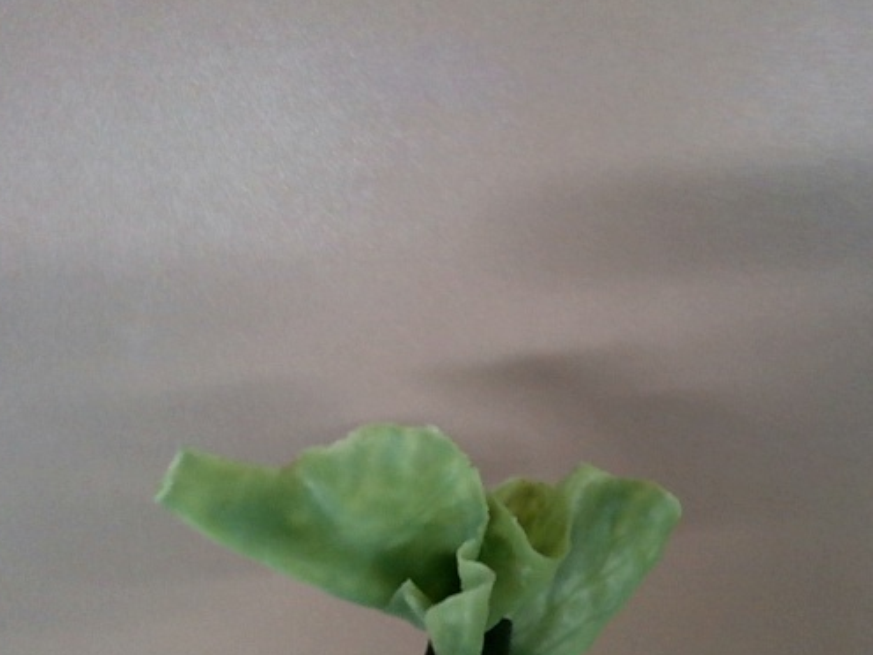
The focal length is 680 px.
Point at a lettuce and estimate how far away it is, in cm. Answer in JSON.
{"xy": [381, 518], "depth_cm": 14.7}
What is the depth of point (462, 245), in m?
0.225
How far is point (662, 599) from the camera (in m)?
0.268
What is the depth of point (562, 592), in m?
0.155
